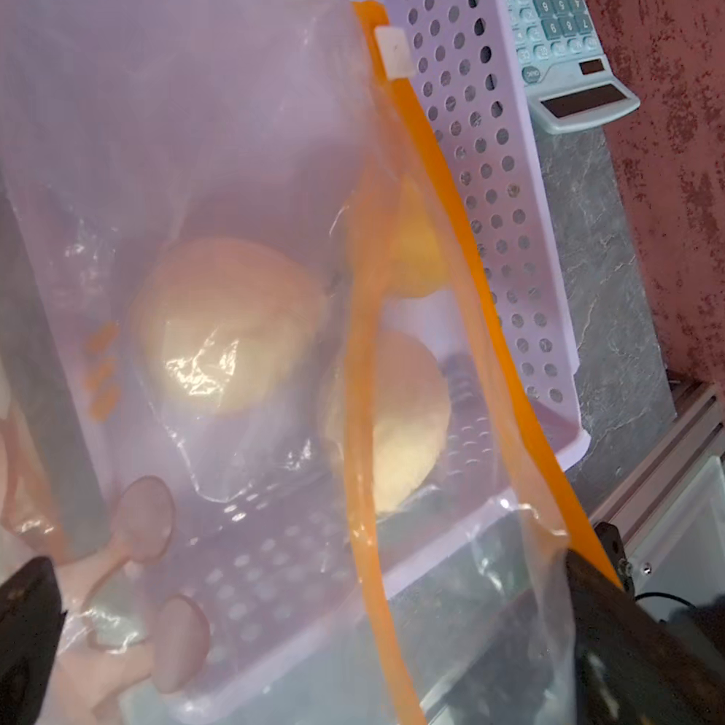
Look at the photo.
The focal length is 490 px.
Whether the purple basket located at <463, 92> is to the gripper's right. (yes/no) yes
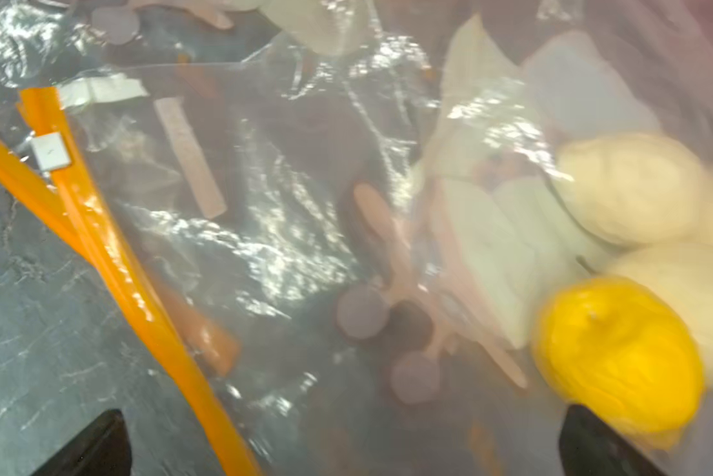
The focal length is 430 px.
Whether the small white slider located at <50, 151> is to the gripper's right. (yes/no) no
